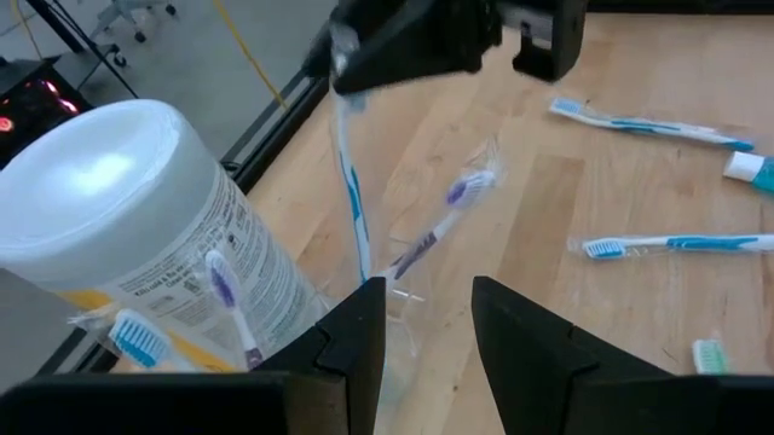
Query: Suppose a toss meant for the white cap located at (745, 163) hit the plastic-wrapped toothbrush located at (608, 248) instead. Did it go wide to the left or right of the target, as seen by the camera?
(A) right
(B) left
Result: B
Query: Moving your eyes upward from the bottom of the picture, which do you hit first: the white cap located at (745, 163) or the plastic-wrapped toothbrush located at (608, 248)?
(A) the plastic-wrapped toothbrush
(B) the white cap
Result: A
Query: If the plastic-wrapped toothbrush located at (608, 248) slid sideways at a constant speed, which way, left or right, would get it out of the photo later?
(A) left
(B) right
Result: A
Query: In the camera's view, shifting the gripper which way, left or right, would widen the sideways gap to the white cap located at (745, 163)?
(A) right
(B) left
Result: B
